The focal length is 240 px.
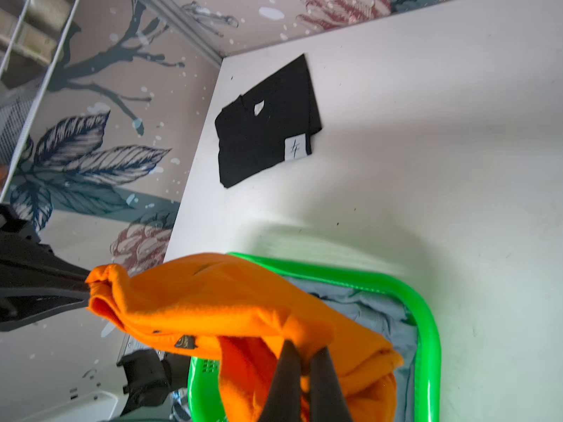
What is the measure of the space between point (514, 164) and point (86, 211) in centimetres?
86.3

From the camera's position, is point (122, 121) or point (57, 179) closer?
point (57, 179)

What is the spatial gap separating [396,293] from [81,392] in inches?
19.52

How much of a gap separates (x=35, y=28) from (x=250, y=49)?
0.45 meters

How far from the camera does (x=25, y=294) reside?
0.20 m

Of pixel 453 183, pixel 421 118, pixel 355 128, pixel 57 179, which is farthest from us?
pixel 57 179

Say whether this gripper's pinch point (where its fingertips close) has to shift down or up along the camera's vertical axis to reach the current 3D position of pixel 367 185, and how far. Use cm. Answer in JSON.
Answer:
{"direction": "up", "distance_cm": 9.1}

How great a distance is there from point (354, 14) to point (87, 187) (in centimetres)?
72.8

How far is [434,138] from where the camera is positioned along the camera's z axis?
350mm

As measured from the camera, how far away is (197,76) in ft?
2.48

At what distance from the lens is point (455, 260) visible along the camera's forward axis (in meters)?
0.30

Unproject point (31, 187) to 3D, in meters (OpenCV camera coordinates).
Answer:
(-0.535, -0.047, 0.559)

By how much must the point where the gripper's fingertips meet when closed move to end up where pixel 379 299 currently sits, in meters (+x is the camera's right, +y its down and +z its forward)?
(0.122, 0.059, 0.209)

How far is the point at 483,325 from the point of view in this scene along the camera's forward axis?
274mm

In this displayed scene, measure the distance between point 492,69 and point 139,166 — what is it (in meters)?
0.80

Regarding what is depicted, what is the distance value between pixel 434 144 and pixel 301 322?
37.2 centimetres

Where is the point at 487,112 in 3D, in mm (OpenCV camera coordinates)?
(299, -133, 316)

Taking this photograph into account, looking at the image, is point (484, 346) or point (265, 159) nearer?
point (484, 346)

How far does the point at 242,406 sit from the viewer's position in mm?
110

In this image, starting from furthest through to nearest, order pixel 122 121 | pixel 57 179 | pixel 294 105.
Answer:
1. pixel 122 121
2. pixel 57 179
3. pixel 294 105

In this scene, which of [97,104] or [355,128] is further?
[97,104]

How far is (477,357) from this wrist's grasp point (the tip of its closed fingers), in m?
0.32

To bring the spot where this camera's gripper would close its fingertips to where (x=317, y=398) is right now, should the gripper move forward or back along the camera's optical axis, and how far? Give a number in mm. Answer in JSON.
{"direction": "back", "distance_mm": 32}

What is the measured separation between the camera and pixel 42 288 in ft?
0.65

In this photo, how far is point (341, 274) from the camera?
1.012 feet

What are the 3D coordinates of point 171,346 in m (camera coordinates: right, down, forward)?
(-0.060, 0.070, 0.137)

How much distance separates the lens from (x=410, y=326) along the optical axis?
28.2cm
